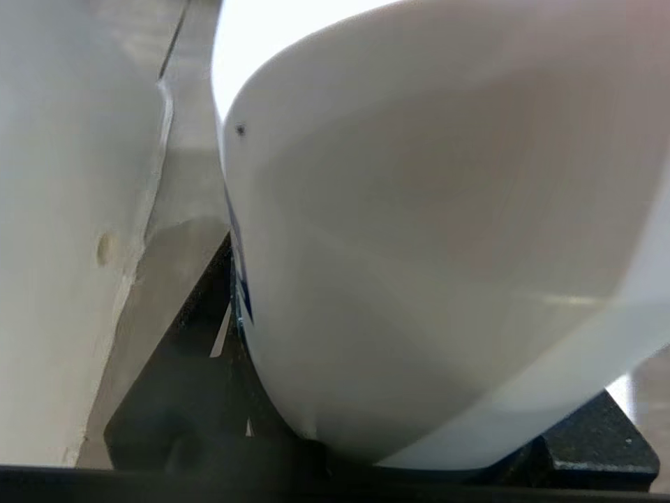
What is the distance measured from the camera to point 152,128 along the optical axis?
0.892 ft

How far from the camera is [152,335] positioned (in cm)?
26.0

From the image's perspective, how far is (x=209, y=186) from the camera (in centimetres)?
28.3

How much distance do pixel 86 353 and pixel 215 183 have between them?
0.12 meters

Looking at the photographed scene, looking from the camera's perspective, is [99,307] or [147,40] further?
[147,40]

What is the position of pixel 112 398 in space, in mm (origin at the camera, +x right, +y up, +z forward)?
(-121, -79, 237)

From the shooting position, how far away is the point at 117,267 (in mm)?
247

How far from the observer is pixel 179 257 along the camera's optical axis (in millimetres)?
273

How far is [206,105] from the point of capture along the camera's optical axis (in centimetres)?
29.3

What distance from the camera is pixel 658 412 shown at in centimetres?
25.1

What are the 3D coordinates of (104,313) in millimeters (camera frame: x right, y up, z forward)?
(-126, -33, 239)

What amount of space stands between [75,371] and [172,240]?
9.2 cm

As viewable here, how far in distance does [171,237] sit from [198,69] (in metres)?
0.12

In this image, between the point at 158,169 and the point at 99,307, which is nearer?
the point at 99,307

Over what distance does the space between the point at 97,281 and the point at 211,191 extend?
0.09 metres

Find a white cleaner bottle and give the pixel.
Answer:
(439, 230)

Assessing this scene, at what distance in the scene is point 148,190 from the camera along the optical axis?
270mm
